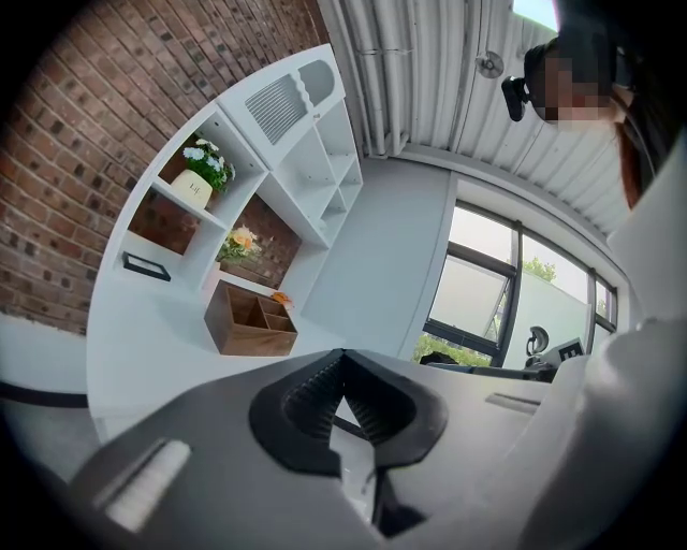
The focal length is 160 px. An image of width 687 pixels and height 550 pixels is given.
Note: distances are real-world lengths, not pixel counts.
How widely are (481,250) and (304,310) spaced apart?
1.980m

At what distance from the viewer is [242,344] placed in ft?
0.940

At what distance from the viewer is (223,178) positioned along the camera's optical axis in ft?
1.311

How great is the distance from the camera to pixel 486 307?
1364mm

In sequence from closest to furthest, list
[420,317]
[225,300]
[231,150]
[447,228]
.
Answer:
1. [225,300]
2. [231,150]
3. [420,317]
4. [447,228]

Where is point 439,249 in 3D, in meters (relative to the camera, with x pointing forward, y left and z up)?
(1.261, -0.824, 0.185)

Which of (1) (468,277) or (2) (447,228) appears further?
(1) (468,277)

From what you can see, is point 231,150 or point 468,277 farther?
point 468,277

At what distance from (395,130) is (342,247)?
1.217 metres

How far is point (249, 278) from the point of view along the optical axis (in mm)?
964

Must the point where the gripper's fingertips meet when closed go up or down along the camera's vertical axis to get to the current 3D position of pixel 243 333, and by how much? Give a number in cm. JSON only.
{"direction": "down", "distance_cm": 7.2}

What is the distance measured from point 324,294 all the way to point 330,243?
0.451 m

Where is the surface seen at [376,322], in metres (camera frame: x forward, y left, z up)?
(1.195, -0.253, -0.395)

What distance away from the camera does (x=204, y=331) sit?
29.1 cm

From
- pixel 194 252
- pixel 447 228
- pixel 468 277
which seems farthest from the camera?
pixel 468 277

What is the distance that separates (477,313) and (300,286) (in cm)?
175.3

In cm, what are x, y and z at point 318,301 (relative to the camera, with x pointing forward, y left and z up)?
(133.0, 20.9, -25.1)

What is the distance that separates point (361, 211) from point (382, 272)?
0.651 metres

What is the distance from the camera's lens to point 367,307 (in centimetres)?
123.9

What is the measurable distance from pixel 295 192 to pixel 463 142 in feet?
6.202

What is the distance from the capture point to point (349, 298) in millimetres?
1289

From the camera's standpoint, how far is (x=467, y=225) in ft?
5.282

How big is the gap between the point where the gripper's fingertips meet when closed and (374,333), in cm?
116.7

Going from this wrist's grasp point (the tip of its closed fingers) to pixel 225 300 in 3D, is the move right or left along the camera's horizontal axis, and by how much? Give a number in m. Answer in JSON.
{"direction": "left", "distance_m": 0.262}

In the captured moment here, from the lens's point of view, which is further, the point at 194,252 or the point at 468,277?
the point at 468,277

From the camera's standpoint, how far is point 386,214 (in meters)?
1.453

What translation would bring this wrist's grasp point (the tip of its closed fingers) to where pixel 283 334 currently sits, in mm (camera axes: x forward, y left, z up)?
(261, 154, -103)
